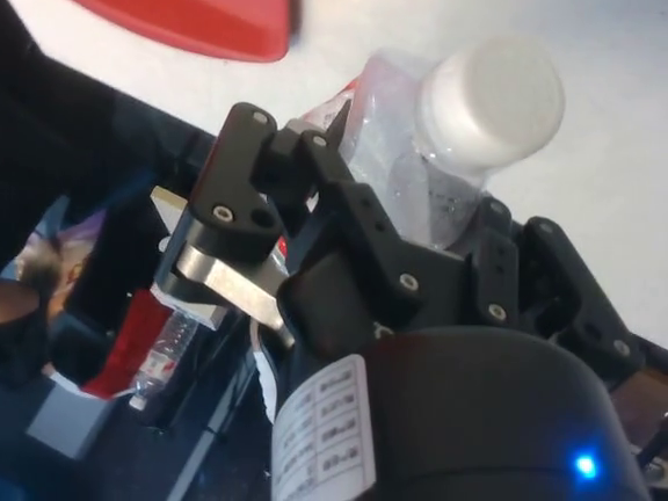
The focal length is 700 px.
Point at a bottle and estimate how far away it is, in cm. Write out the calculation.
Position in the image: (174, 339)
Endpoints: (135, 409), (187, 317)
Size in pixels = √((187 − 135)² + (409 − 317)²) = 106 px
Physical size ≈ 22.7 cm
Distance = focal length × physical size ÷ size in pixels = 700 × 22.7 ÷ 106 = 149.9 cm
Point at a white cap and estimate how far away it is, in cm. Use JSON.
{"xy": [138, 403], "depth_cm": 155.7}
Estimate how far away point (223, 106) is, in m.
0.630
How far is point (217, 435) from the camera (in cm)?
507.2
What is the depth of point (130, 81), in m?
0.688
